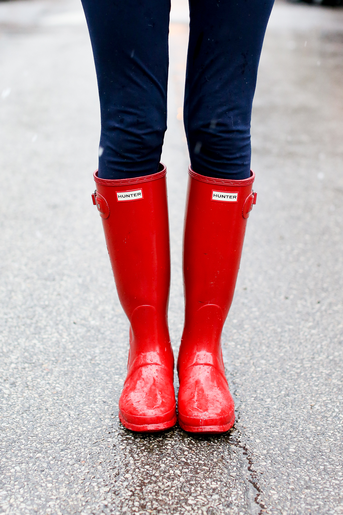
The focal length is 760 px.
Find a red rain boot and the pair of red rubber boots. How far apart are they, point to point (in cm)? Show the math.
Red rain boot: pixel (141, 292), depth ≈ 126.1 cm
Pair of red rubber boots: pixel (152, 285), depth ≈ 126.5 cm
Gap in the image plane ≈ 2.1 cm
Depth gap = 126.5 - 126.1 = 0.4 cm
Total distance = √(gap in the image plane² + depth gap²) = √(2.1² + 0.4²) = 2.1 cm
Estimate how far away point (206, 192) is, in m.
1.227
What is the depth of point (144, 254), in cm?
124.8
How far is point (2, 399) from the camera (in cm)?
130.0
